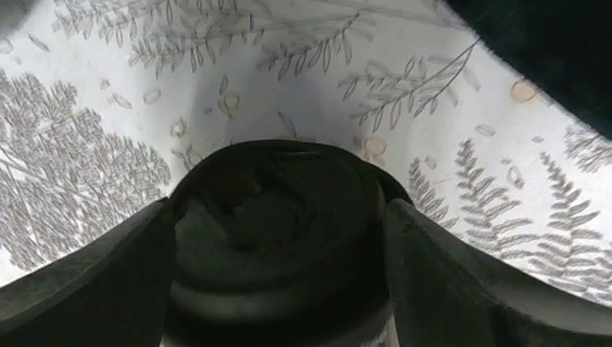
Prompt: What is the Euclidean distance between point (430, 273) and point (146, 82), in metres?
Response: 0.138 m

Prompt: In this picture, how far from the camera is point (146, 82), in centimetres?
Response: 20.0 cm

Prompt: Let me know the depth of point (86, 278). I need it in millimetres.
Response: 89 mm

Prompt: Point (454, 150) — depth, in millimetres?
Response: 206 mm

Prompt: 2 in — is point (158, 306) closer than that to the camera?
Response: no

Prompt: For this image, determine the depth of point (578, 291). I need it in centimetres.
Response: 23.0 cm

